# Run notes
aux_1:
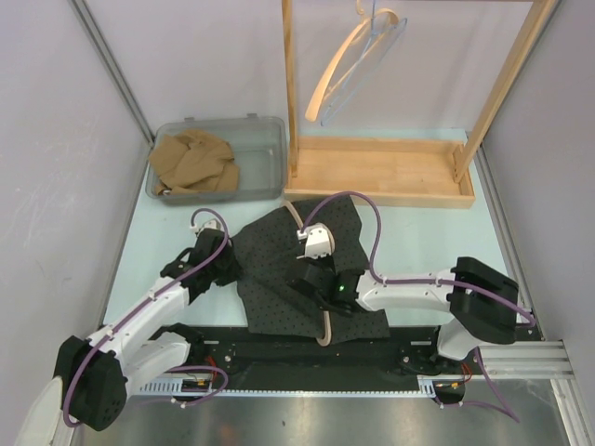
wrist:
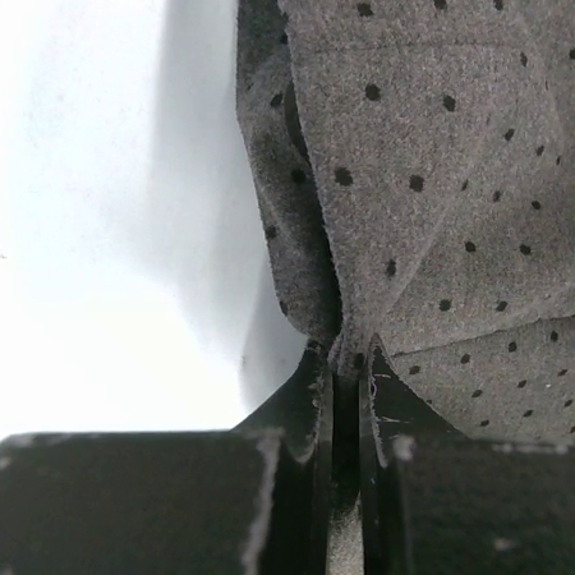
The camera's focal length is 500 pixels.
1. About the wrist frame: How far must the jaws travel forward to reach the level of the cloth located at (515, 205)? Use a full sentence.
The cloth located at (515, 205) lies ahead of the gripper tips, along the gripper axis, by 0.050 metres.
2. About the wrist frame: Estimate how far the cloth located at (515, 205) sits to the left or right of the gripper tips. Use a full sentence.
Laterally, the cloth located at (515, 205) lies away from the gripper tips by 0.060 metres right.
